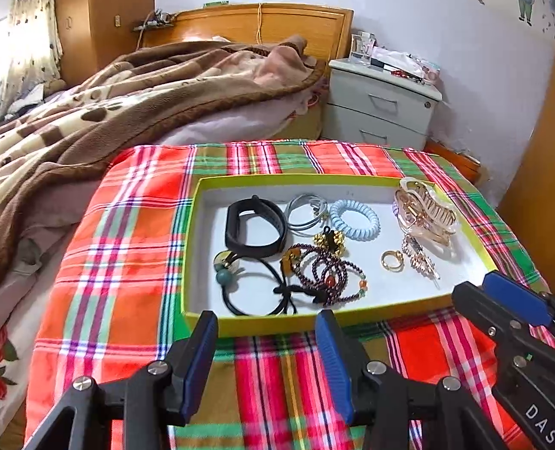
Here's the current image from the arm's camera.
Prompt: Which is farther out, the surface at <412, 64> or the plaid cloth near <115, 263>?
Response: The surface at <412, 64> is further.

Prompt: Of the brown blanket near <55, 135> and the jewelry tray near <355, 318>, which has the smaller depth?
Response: The jewelry tray is nearer the lens.

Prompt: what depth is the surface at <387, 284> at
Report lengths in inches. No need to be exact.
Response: The surface at <387, 284> sits about 8in away.

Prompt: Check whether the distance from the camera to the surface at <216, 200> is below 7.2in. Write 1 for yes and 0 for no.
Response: 0

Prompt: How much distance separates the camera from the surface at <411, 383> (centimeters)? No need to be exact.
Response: Maybe 7cm.

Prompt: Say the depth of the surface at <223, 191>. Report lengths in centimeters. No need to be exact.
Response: The depth is 26cm.

